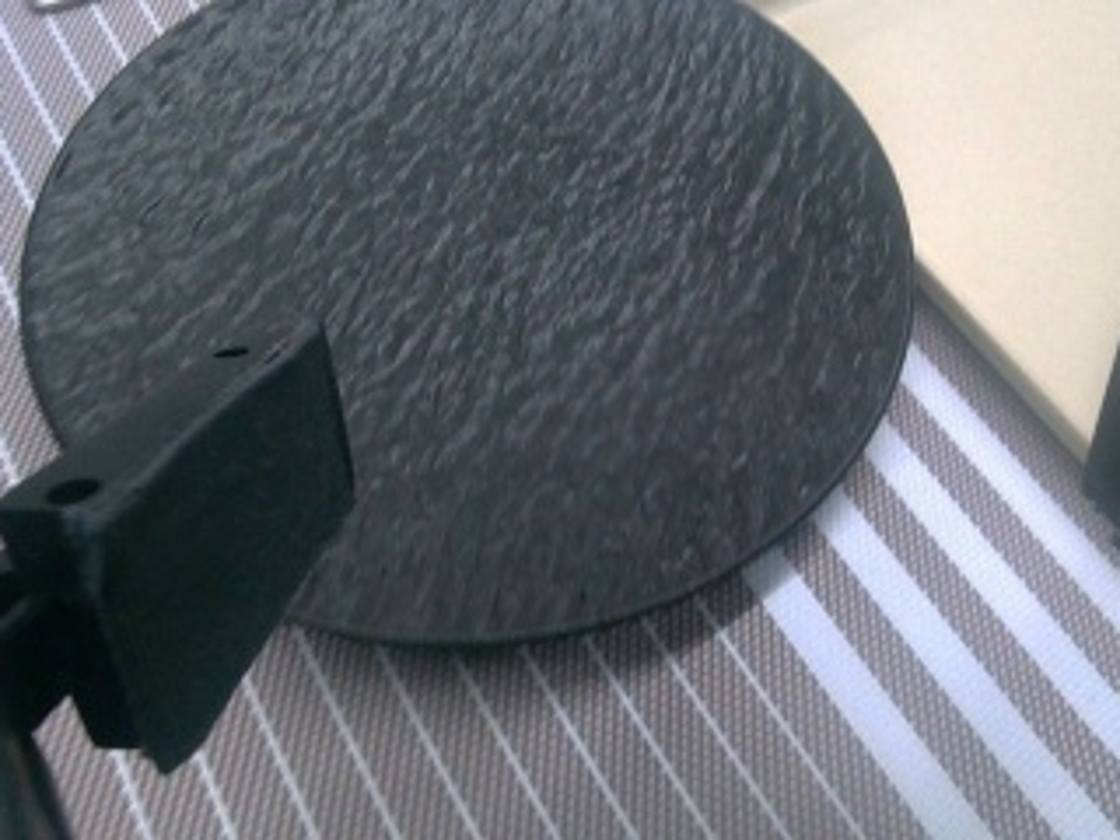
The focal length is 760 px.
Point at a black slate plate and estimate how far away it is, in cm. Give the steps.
Location: (470, 295)
Opposite edges: (22, 322), (911, 322)
Size in pixels = 911 - 22 = 889 px
True size: about 20.4 cm
Depth = focal length * true size / size in pixels = 760 * 20.4 / 889 = 17.4 cm
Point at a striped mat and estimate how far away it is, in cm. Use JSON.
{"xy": [908, 701], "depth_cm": 16.9}
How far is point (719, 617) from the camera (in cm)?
17.3
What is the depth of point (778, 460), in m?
0.168
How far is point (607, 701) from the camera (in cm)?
16.3
